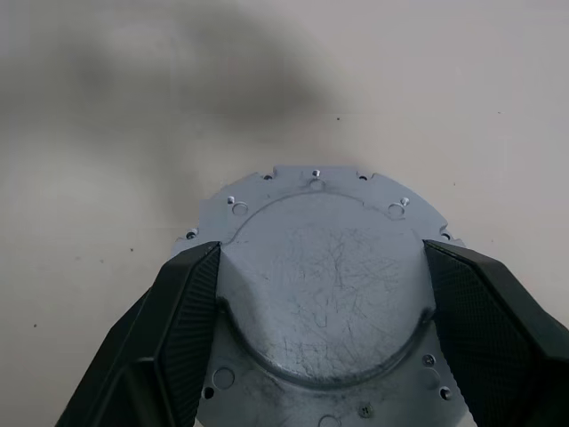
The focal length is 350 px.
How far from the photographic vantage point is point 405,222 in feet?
0.333

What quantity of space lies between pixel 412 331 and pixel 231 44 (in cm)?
16.8

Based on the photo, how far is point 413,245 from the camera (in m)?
0.097

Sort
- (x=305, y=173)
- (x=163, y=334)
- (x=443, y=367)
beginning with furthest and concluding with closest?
(x=305, y=173)
(x=443, y=367)
(x=163, y=334)

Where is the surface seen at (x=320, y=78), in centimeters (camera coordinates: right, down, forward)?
(2.1, -7.0, 18.1)

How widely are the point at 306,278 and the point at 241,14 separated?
0.171 meters

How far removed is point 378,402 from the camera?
0.257 feet

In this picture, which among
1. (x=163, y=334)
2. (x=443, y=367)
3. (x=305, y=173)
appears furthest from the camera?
(x=305, y=173)

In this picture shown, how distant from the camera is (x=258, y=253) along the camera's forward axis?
9.5 cm

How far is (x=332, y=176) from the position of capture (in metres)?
0.115

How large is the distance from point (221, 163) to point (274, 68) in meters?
0.064

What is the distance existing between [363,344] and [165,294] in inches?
1.84

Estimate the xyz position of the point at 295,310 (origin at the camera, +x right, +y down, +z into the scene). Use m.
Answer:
(0.004, 0.024, 0.087)

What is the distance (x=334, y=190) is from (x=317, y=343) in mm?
48

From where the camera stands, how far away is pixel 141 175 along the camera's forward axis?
148 millimetres

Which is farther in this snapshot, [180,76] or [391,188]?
[180,76]

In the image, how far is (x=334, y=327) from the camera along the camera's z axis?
8.5 centimetres

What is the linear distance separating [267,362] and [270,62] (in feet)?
0.504

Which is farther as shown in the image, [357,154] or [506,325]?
[357,154]

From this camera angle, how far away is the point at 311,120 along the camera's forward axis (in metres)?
0.169

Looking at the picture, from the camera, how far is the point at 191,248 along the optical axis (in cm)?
9.1

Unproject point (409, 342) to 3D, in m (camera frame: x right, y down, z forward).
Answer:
(0.031, 0.031, 0.084)

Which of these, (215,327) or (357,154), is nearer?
(215,327)
